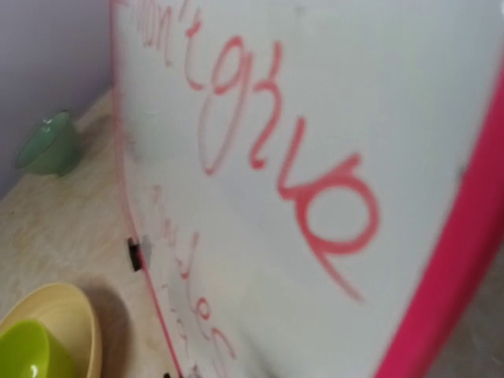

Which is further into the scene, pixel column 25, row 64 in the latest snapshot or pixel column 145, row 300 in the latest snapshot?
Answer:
pixel column 25, row 64 in the latest snapshot
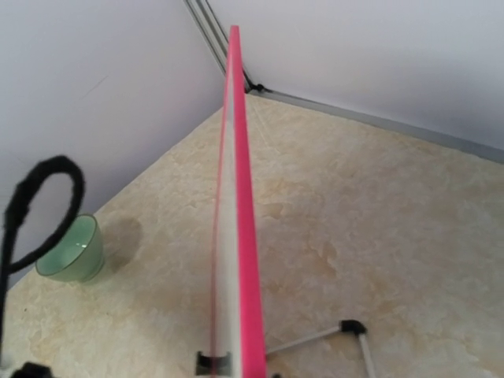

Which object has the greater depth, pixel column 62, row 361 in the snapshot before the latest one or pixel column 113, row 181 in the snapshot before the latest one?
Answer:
pixel column 113, row 181 in the snapshot before the latest one
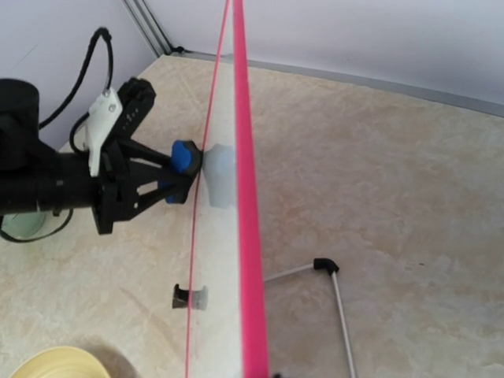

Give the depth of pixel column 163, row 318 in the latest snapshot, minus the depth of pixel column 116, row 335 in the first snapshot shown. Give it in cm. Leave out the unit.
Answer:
9.0
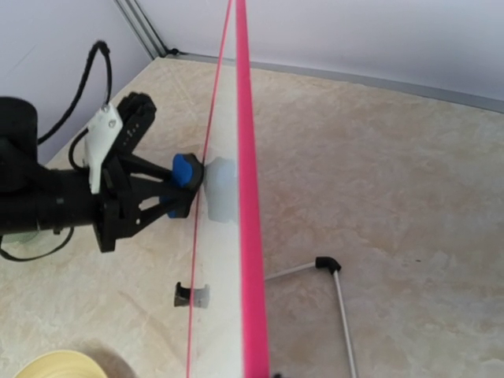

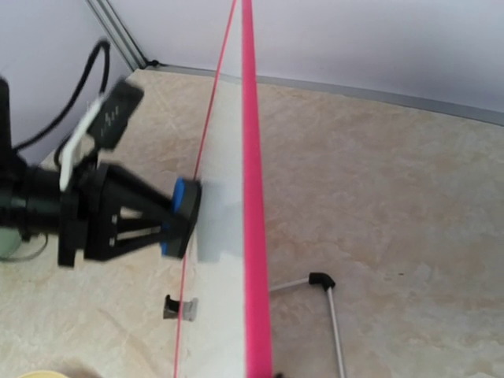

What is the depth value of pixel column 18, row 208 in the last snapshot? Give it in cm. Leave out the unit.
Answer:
29.3
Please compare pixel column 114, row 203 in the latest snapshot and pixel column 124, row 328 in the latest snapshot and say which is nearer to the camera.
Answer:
pixel column 114, row 203 in the latest snapshot
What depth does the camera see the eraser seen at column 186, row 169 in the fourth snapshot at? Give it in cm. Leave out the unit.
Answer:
40.9
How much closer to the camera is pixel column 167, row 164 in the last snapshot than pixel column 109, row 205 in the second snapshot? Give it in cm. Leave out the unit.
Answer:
15.1
